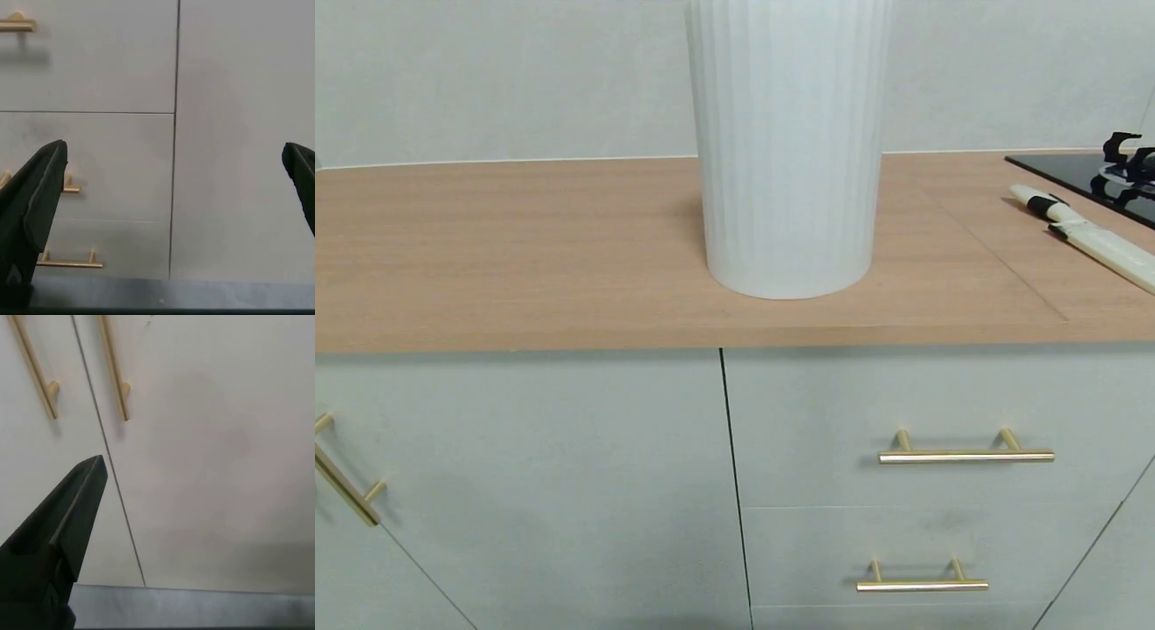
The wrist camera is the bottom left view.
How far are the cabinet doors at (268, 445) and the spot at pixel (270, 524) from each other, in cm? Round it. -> about 16 cm
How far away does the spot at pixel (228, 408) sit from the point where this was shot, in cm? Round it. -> about 33 cm
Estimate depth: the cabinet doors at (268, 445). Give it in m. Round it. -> about 0.35 m
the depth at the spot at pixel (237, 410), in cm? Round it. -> about 33 cm
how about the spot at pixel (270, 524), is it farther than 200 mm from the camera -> yes
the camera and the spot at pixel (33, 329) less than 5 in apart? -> no
